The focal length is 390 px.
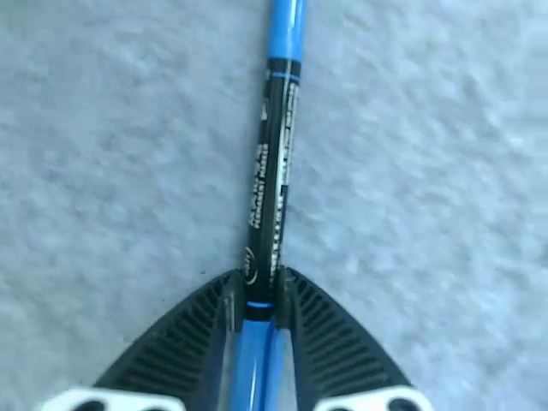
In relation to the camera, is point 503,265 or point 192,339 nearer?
point 192,339

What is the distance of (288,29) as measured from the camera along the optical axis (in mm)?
104

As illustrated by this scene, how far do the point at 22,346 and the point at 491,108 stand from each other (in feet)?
0.547

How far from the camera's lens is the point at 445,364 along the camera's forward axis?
120mm

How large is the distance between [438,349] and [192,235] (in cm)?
8.4

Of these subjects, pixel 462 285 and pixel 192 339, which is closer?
pixel 192 339

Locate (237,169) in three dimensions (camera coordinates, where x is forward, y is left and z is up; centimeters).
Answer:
(11.8, 1.4, 1.1)

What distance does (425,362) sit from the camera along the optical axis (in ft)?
0.396

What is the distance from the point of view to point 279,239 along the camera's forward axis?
110 millimetres

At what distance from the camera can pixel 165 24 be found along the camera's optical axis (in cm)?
11.6

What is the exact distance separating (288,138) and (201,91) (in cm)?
3.2

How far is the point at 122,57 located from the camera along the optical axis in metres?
0.117

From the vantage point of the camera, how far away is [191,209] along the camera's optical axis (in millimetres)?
120

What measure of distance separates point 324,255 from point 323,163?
0.028 metres

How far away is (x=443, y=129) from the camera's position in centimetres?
11.2

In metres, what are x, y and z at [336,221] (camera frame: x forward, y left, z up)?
(0.117, -0.016, -0.005)

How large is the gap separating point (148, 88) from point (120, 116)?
0.041 feet

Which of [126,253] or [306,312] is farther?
[126,253]

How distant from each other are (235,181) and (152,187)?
1.02 inches

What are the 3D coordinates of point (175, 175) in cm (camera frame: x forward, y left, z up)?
(11.9, 3.4, 0.9)

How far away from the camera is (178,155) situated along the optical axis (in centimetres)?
11.8
